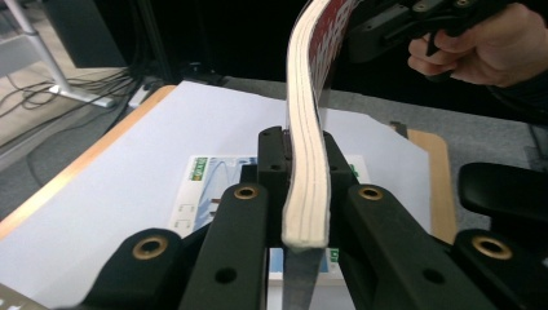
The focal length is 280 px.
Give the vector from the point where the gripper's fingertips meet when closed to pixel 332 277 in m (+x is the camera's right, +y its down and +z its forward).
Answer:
(0.052, 0.121, 0.178)

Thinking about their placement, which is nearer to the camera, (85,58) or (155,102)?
(155,102)

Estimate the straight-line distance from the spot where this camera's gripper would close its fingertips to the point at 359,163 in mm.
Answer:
317

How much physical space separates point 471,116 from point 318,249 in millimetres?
1859

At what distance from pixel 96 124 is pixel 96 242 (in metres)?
1.50

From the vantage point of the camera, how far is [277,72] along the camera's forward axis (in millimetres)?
1548

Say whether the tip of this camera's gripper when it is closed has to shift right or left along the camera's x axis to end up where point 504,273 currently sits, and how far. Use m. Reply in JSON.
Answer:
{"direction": "right", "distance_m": 0.033}

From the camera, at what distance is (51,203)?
39.0 cm

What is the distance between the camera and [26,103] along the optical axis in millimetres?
1754

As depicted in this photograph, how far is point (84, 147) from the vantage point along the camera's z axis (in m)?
1.45

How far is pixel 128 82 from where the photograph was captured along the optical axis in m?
1.91

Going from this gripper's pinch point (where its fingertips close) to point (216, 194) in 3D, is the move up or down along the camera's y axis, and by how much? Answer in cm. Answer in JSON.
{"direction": "down", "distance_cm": 4.7}

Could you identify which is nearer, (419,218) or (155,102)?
(419,218)

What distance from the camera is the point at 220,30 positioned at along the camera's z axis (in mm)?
1467

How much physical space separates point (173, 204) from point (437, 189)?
378 millimetres

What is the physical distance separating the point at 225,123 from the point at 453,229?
38.6 centimetres

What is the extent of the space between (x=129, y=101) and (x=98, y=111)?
18.4 centimetres

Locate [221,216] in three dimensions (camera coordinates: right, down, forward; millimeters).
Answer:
(-12, 15, 66)

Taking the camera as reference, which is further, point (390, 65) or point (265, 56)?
point (265, 56)

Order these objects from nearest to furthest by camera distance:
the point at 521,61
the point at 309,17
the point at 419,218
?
the point at 309,17 → the point at 521,61 → the point at 419,218

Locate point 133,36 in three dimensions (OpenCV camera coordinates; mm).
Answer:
(-825, -699, 1653)

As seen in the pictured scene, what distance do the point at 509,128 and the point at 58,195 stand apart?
6.263 feet

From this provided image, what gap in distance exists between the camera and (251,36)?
1440mm

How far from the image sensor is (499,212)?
0.36 metres

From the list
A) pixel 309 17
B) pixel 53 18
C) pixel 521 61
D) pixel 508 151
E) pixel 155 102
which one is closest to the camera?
pixel 309 17

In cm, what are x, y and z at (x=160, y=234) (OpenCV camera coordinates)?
(-2.5, 1.8, 6.3)

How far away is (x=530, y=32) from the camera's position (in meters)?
0.21
